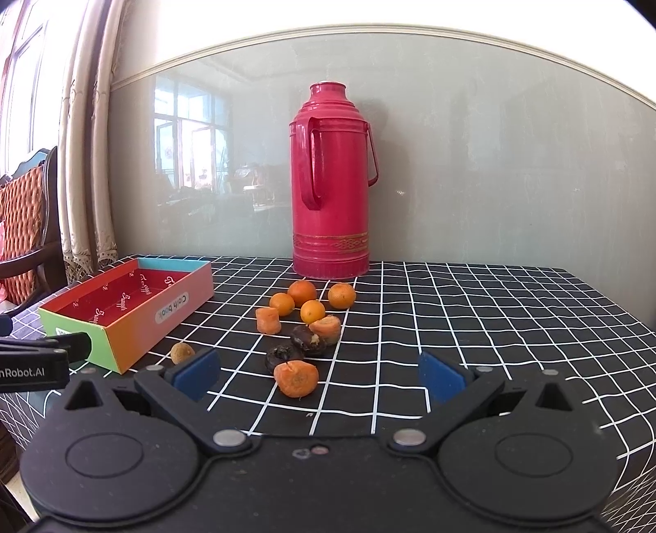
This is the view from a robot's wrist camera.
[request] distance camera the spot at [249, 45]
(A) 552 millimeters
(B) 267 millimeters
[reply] (A) 552 millimeters
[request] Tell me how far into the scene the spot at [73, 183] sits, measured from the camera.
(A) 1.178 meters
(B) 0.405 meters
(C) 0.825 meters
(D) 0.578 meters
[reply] (D) 0.578 meters
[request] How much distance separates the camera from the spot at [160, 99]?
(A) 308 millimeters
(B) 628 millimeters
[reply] (B) 628 millimeters
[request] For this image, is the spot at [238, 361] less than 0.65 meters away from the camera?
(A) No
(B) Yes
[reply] (B) Yes
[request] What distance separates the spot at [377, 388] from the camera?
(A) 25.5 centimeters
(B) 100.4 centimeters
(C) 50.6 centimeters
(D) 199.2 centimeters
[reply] (A) 25.5 centimeters
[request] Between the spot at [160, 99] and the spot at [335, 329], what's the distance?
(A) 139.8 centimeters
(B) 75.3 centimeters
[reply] (B) 75.3 centimeters
